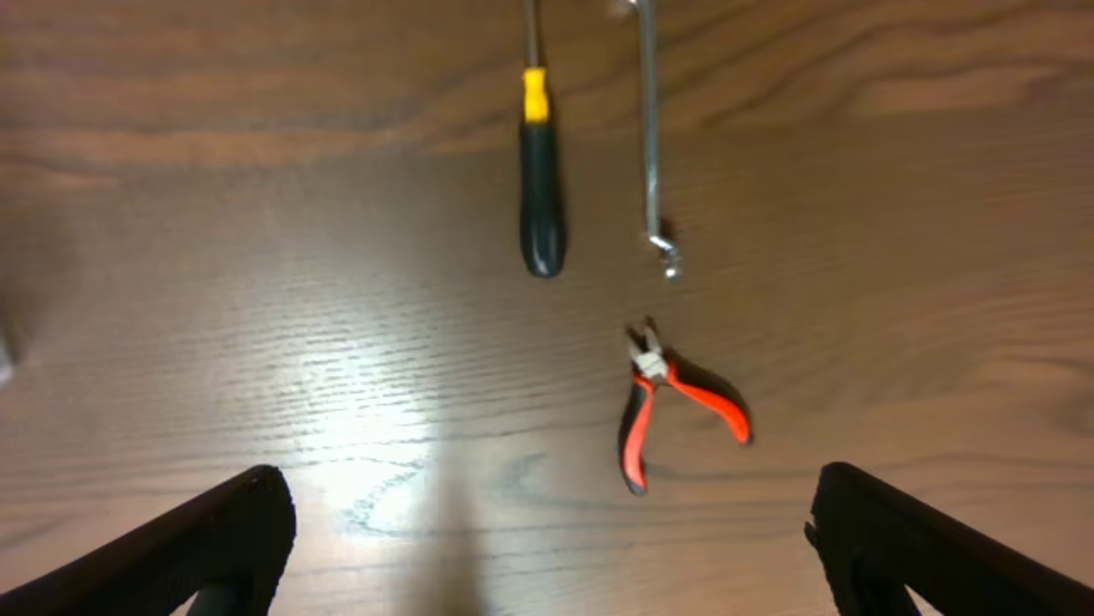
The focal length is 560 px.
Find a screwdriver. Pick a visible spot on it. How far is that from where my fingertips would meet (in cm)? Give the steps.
Where the fingertips would meet: pixel (540, 509), depth ≈ 9.5 cm
Screwdriver: pixel (541, 182), depth ≈ 26.5 cm
Ahead = object depth − fingertip depth = 26.5 − 9.5 = 17.0 cm
Right of the fingertips ≈ 0.0 cm
Down from the fingertips ≈ -9.4 cm
Total distance = √(ahead² + right² + down²) = √(17.0² + 0.0² + (-9.4)²) = 19.4 cm
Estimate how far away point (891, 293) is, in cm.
32.8
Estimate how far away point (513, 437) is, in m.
0.33
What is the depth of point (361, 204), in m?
0.27
